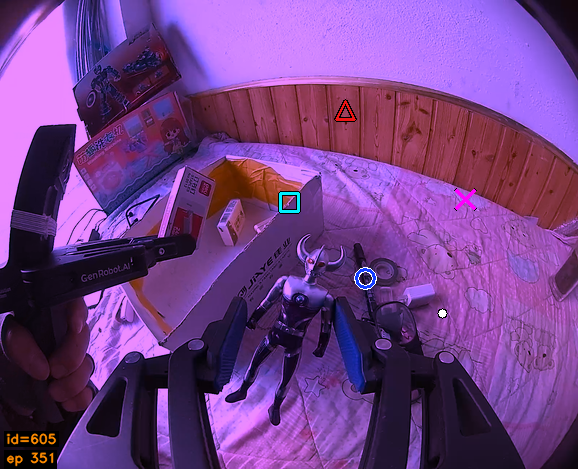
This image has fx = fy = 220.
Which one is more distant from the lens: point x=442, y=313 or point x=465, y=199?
point x=465, y=199

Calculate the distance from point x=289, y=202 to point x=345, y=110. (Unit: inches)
approx. 15.5 inches

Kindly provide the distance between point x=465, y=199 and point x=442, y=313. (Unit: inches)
approx. 12.7 inches

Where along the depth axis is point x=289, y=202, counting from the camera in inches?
approx. 10.7 inches

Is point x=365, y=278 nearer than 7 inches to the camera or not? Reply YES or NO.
NO

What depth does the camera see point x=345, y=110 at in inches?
approx. 19.2 inches

